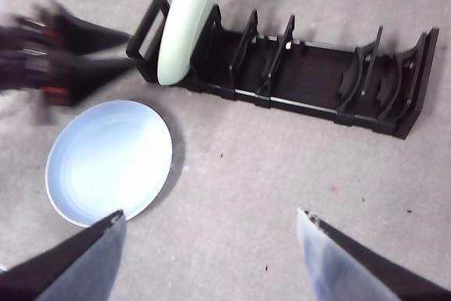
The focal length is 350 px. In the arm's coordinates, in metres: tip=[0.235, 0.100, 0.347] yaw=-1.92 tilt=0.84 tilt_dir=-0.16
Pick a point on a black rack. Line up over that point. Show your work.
Black rack: at (362, 87)
Going straight down, the gripper lands at: (270, 289)
Gap right in the image ≈ 0.133 m
Gap up in the image ≈ 0.235 m
Image right, in the arm's axes = (cos(yaw), sin(yaw)) = (cos(-1.92), sin(-1.92)) = (-0.342, -0.940)
Image up, in the arm's axes = (-sin(yaw), cos(yaw)) = (0.940, -0.342)
Move = gap right * image right + gap up * image up = 0.133 * (-0.342, -0.940) + 0.235 * (0.940, -0.342) = (0.175, -0.205) m
New position = tip + move = (0.235, 0.100) + (0.175, -0.205) = (0.410, -0.105) m
Distance to move = sqrt(0.175^2 + (-0.205)^2) = 0.270 m
Lined up before moving (within 0.02 m)? 0.270 >= 0.02, so no
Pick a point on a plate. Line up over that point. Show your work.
Plate: at (108, 161)
Going straight down, the gripper lands at: (270, 289)
Gap right in the image ≈ -0.237 m
Gap up in the image ≈ 0.183 m
Image right, in the arm's axes = (cos(yaw), sin(yaw)) = (cos(-1.92), sin(-1.92)) = (-0.342, -0.940)
Image up, in the arm's axes = (-sin(yaw), cos(yaw)) = (0.940, -0.342)
Move = gap right * image right + gap up * image up = -0.237 * (-0.342, -0.940) + 0.183 * (0.940, -0.342) = (0.253, 0.160) m
New position = tip + move = (0.235, 0.100) + (0.253, 0.160) = (0.488, 0.260) m
Distance to move = sqrt(0.253^2 + 0.160^2) = 0.299 m
Lined up before moving (within 0.02 m)? 0.299 >= 0.02, so no
